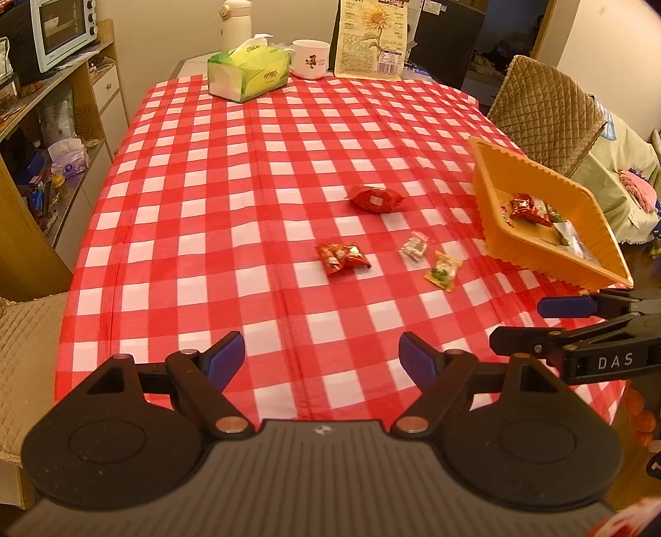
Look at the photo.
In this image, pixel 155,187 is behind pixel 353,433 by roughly 28cm.
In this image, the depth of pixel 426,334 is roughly 26cm.
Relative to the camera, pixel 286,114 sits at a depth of 48cm.
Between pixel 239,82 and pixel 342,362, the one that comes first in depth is pixel 342,362.
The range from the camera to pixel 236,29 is 50cm.
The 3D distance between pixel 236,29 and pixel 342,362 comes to 66cm.
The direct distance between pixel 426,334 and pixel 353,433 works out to 23cm.
